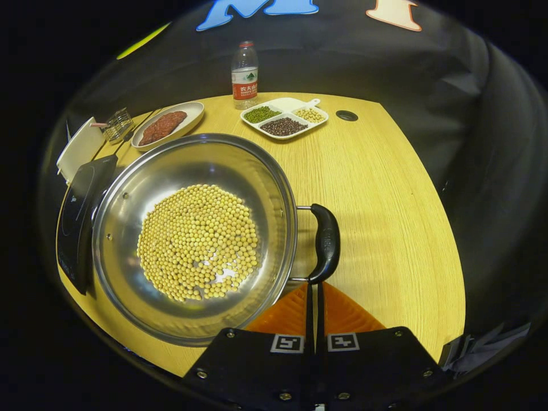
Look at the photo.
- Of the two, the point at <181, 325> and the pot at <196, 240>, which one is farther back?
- The pot at <196, 240>
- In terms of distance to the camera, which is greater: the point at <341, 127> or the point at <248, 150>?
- The point at <341, 127>
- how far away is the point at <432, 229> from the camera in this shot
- Around 192 millimetres
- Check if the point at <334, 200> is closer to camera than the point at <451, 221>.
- Yes
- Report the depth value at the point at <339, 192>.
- Around 242 millimetres
